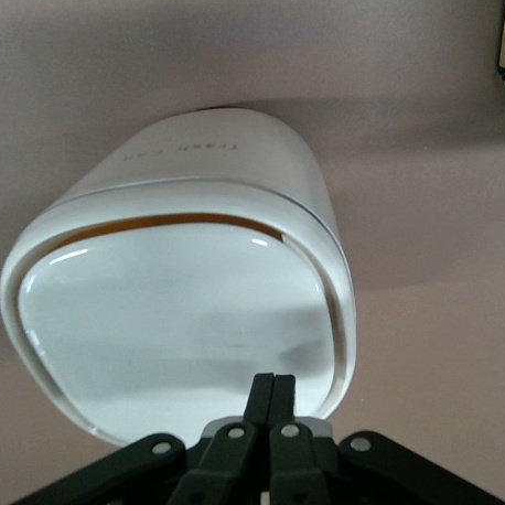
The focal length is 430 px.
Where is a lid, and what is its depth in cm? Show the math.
Location: (153, 323)
Edges: (36, 353), (329, 314)
Apparent span = √((329 - 36)² + (353 - 314)²) = 296 px
Physical span ≈ 11.3 cm
Distance from the camera = focal length · physical span / apparent span = 430 · 11.3 / 296 = 16.4 cm
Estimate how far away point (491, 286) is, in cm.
33.0
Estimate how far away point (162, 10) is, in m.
0.224
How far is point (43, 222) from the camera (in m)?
0.141
